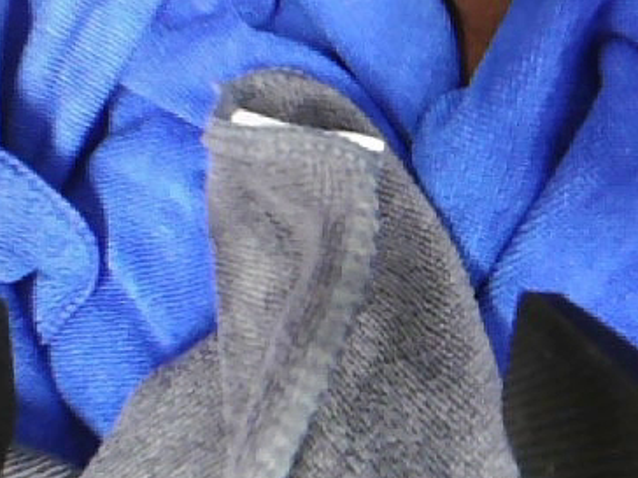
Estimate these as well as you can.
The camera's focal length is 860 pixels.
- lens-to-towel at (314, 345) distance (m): 0.135
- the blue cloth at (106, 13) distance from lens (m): 0.196
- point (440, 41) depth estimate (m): 0.188
